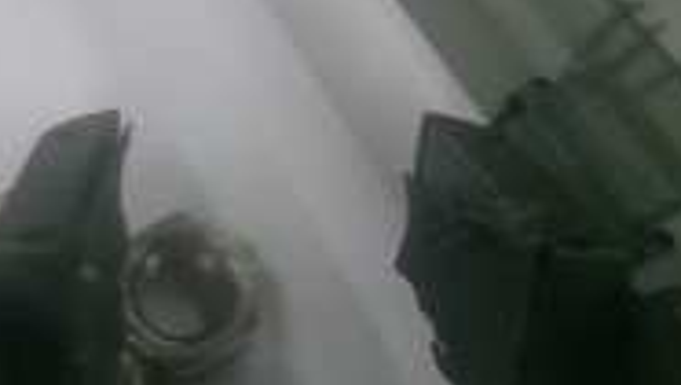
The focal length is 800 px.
Operator: Please estimate how far the steel nut at (195, 287) lies from point (547, 115).
Robot: 55 millimetres
Operator: Could you check if point (620, 177) is closer to the camera than 240 millimetres? True or false?
Robot: true
Operator: What's the distance between point (605, 181) and point (316, 53)?
Robot: 55 millimetres
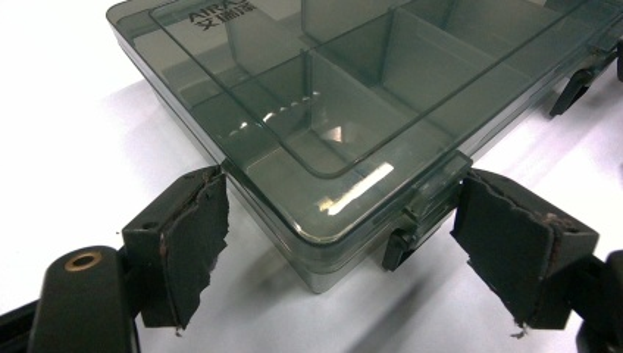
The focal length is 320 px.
Operator: Please estimate how far point (74, 118) lies from the latches at (415, 221).
Robot: 168 millimetres
Operator: Could you check if the latches at (415, 221) is closer to the camera than 60 millimetres? True or false?
Robot: false
Operator: What's the distance between point (162, 209) and point (359, 149)?
Robot: 53 millimetres
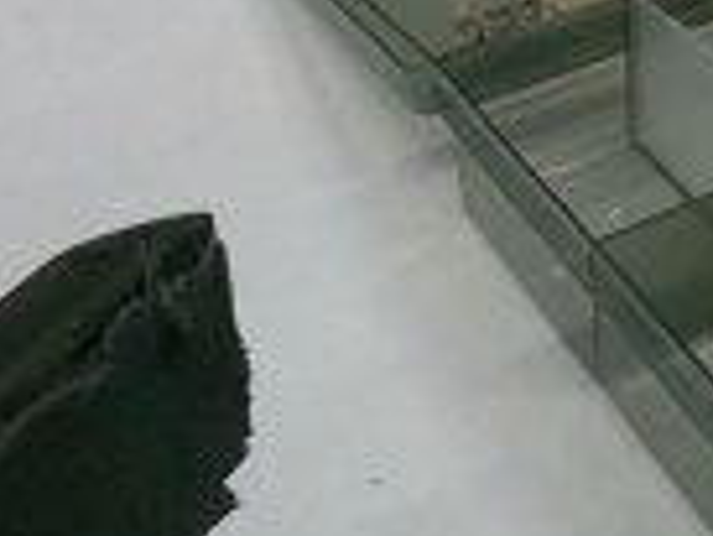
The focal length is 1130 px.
Operator: Please estimate how far point (101, 85) lies from point (710, 33).
Robot: 163 millimetres
Operator: Could you check if point (627, 299) is closer to the camera than 240 millimetres? True or false?
Robot: true
Operator: What's the distance between point (132, 85) and point (262, 288)?
Robot: 91 millimetres
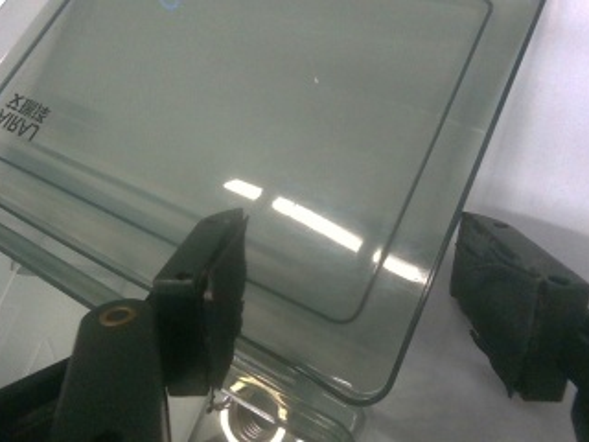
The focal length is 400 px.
Operator: Please estimate how far the lid at (234, 139) lies from point (304, 406).
Robot: 89 millimetres
Operator: Could you check if point (208, 172) is closer to the camera than 300 millimetres? True or false?
Robot: true
Operator: What's the distance between point (65, 83) and point (422, 256)?
Robot: 167 millimetres
